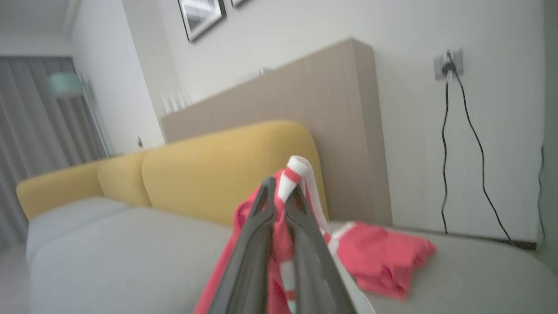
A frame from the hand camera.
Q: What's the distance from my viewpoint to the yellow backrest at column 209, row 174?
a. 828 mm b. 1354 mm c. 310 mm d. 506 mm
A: a. 828 mm
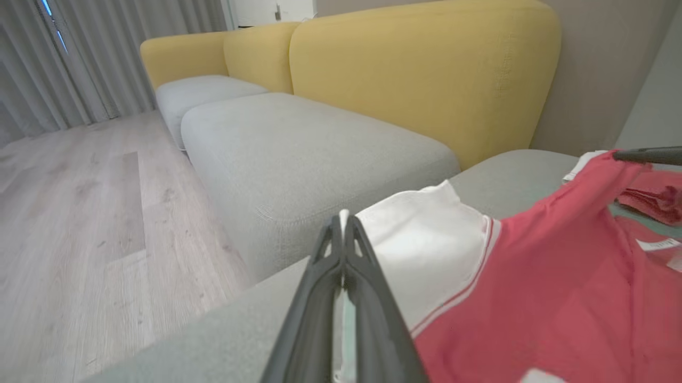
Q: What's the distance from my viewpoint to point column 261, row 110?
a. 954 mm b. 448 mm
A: a. 954 mm
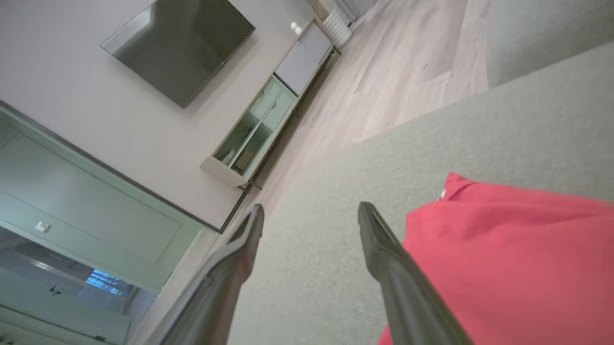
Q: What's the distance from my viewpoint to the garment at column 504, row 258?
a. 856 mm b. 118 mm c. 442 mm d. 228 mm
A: b. 118 mm
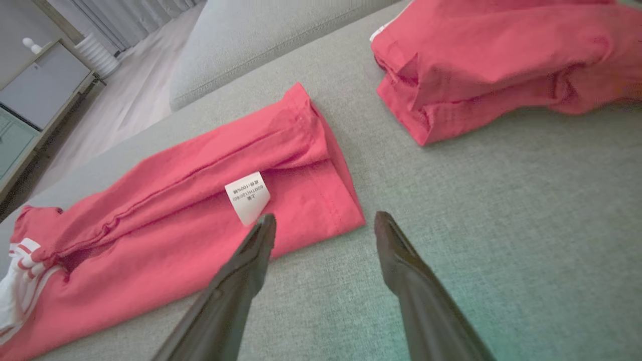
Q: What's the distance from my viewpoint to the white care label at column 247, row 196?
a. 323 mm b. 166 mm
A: b. 166 mm
